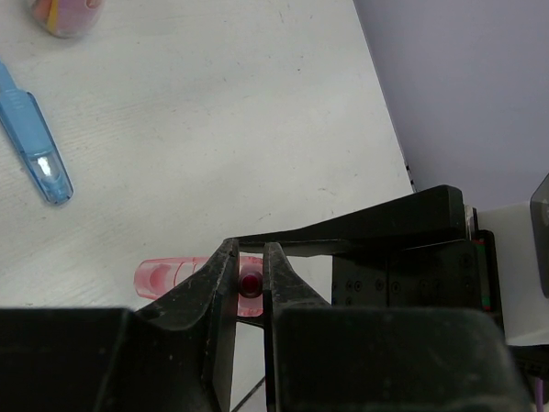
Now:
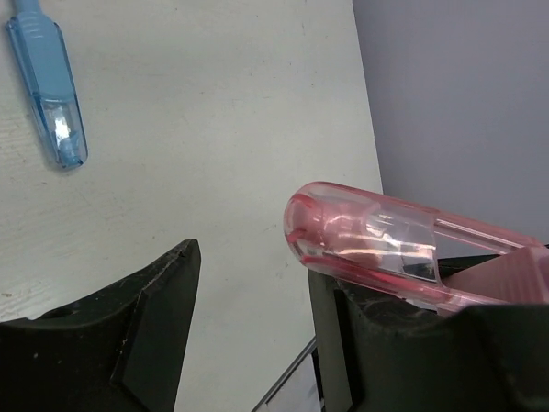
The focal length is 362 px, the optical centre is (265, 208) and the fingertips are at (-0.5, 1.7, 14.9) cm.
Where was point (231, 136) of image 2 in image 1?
[211, 142]
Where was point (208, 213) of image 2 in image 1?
[197, 214]
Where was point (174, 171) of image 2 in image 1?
[157, 185]
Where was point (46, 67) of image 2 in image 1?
[26, 130]
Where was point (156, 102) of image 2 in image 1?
[130, 130]
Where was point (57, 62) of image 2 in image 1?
[35, 123]
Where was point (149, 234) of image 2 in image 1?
[140, 241]
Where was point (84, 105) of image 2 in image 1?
[66, 149]
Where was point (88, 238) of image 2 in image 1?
[87, 253]
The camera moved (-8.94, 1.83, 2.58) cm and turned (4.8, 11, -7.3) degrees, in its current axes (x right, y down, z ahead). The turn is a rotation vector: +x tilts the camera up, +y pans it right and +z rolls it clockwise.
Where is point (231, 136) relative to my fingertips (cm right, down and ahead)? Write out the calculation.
Match in image 1: (211, 142)
Lens distortion: small
Without the rotation = (211, 142) rotated by (-4.8, -11, 7.3) degrees = (146, 160)
Parallax in x = 146 − 231 = -85 px
Pixels from centre = 146 − 265 = -119 px
Depth = (focal length × move right − pixels from centre × move ahead) ÷ parallax = (362 × (-8.94) − (-119) × 2.58) ÷ (-85) = (-3236.28 − (-307.02)) ÷ (-85) = -2929.26 ÷ (-85) = 34.5 cm
Right of the camera = (x − centre x) × depth ÷ focal length = (231 − 265) × 34.5 ÷ 362 = -3.2 cm
Down from the camera = (y − centre y) × depth ÷ focal length = (136 − 208) × 34.5 ÷ 362 = -6.9 cm
Offset = (right, down, depth) − fingertips = (-3.2, -6.9, 34.5) − (-0.5, 1.7, 14.9) = (-2.7, -8.6, 19.6) cm
Would closing now pinch that exact spot? no
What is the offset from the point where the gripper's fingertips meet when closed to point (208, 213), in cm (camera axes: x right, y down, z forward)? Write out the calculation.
Match in image 1: (197, 214)
Lens distortion: small
Without the rotation = (197, 214) rotated by (-4.8, -11, 7.3) degrees = (119, 232)
Parallax in x = 119 − 208 = -89 px
Pixels from centre = 119 − 265 = -146 px
Depth = (focal length × move right − pixels from centre × move ahead) ÷ parallax = (362 × (-8.94) − (-146) × 2.58) ÷ (-89) = (-3236.28 − (-376.68)) ÷ (-89) = -2859.6 ÷ (-89) = 32.1 cm
Right of the camera = (x − centre x) × depth ÷ focal length = (208 − 265) × 32.1 ÷ 362 = -5.1 cm
Down from the camera = (y − centre y) × depth ÷ focal length = (213 − 208) × 32.1 ÷ 362 = 0.4 cm
Offset = (right, down, depth) − fingertips = (-5.1, 0.4, 32.1) − (-0.5, 1.7, 14.9) = (-4.6, -1.3, 17.2) cm
Would closing now pinch that exact spot? no
